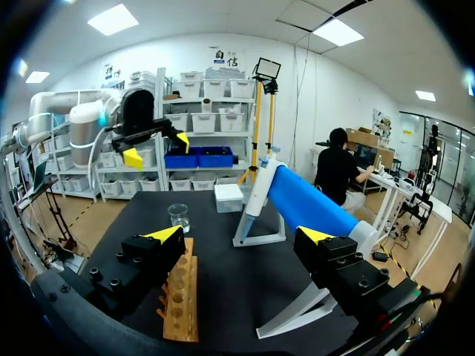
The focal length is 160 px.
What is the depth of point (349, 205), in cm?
132.7
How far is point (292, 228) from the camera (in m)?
0.21
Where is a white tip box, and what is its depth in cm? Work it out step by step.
Position in the image: (228, 198)
Opposite edges: (215, 199), (243, 196)
Size in pixels = sqrt((243 - 215)^2 + (199 - 196)^2) = 28 px
Physical size ≈ 10.8 cm
Depth = focal length * physical size / size in pixels = 160 * 10.8 / 28 = 61.7 cm
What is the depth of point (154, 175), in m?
2.12
